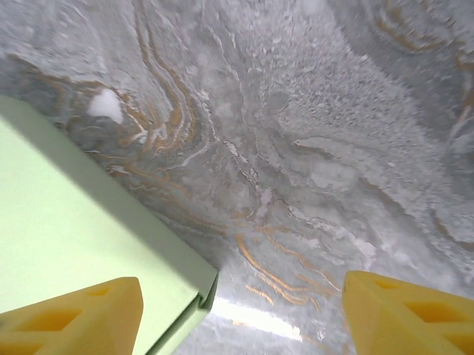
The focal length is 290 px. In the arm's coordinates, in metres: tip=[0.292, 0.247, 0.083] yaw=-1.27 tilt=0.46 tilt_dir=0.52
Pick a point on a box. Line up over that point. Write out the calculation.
Box: at (67, 222)
Spot straight below the gripper: (253, 241)
Error right in the picture ≈ -0.081 m
Error up in the picture ≈ 0.017 m
Picture right, in the arm's axes = (cos(yaw), sin(yaw)) = (cos(-1.27), sin(-1.27)) = (0.296, -0.955)
Picture up, in the arm's axes = (-sin(yaw), cos(yaw)) = (0.955, 0.296)
Move = error right × picture right + error up × picture up = -0.081 × (0.296, -0.955) + 0.017 × (0.955, 0.296) = (-0.008, 0.082) m
New position = tip + move = (0.292, 0.247) + (-0.008, 0.082) = (0.284, 0.329) m
Distance to move = √((-0.008)² + 0.082²) = 0.082 m
Lined up to begin with (within 0.02 m)? 0.082 ≥ 0.02, so no
